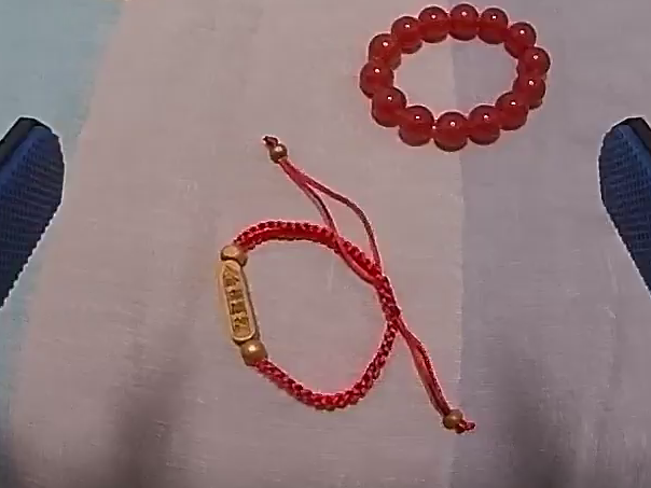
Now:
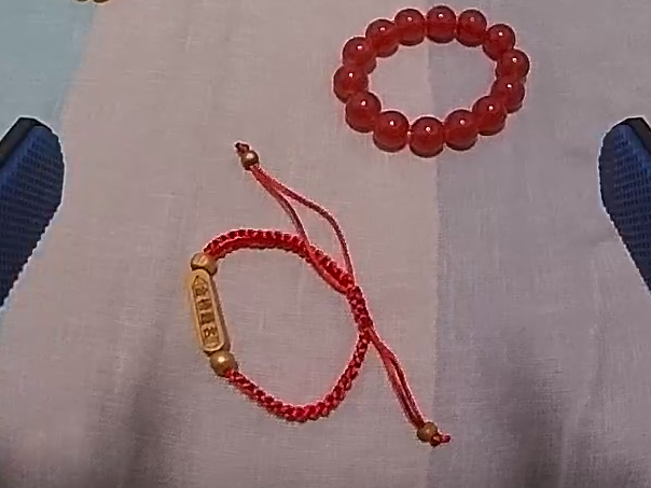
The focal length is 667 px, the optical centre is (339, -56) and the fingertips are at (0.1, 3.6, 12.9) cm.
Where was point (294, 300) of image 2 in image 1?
[323, 289]
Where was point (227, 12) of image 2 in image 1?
[252, 7]
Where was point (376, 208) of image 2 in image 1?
[402, 199]
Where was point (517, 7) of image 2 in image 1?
[533, 0]
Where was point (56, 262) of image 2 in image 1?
[81, 251]
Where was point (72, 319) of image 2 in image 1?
[98, 307]
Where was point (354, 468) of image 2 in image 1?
[379, 454]
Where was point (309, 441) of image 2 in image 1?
[337, 427]
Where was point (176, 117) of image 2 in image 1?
[202, 111]
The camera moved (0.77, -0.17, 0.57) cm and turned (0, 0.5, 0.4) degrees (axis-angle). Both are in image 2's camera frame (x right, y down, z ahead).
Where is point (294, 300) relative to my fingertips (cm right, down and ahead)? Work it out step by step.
In image 1: (323, 289)
Lens distortion: too large to triangulate
Depth by eye ≈ 19.5 cm
Right of the camera ≈ -1.5 cm
Down from the camera ≈ 11.7 cm
From the fingertips = (right, down, depth) − fingertips = (-1.5, 11.7, 19.5) − (0.1, 3.6, 12.9) = (-1.6, 8.1, 6.6) cm
Would the fingertips close on that exact spot? no
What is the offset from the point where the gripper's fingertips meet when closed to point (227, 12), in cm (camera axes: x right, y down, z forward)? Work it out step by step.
In image 1: (252, 7)
Lens distortion: small
Without the rotation = (252, 7) rotated by (0, -0.5, -0.4) degrees = (247, 8)
Shift in x = 247 − 227 = 20 px
Pixels from centre = 247 − 339 = -92 px
Depth = (focal length × move right − pixels from centre × move ahead) ÷ shift = (667 × 0.77 − (-92) × 0.57) ÷ 20 = (513.59 − (-52.44)) ÷ 20 = 566.03 ÷ 20 = 28.3 cm
Right of the camera = (x − centre x) × depth ÷ focal length = (227 − 339) × 28.3 ÷ 667 = -4.8 cm
Down from the camera = (y − centre y) × depth ÷ focal length = (12 − (-56)) × 28.3 ÷ 667 = 2.9 cm
From the fingertips = (right, down, depth) − fingertips = (-4.8, 2.9, 28.3) − (0.1, 3.6, 12.9) = (-4.9, -0.7, 15.4) cm
Would the fingertips close on that exact spot? no
